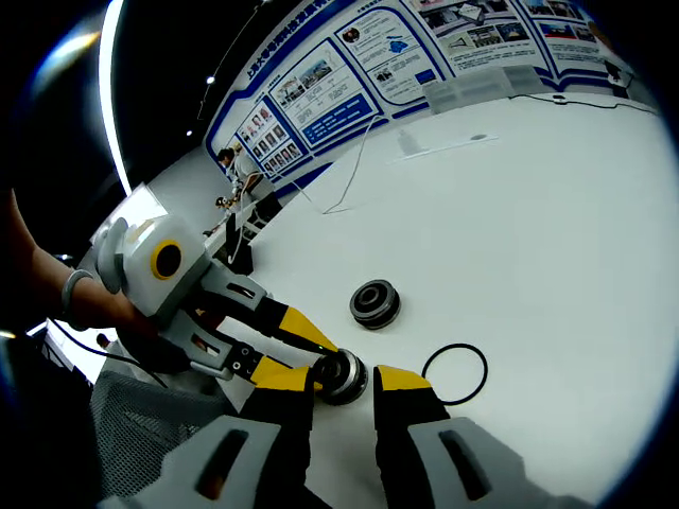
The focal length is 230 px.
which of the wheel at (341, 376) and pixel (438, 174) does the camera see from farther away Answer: pixel (438, 174)
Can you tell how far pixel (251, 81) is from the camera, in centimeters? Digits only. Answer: 210
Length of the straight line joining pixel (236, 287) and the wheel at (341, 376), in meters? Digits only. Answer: 0.11
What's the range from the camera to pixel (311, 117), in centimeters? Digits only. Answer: 228
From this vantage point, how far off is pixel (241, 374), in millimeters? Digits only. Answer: 129
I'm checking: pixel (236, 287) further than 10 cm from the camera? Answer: yep
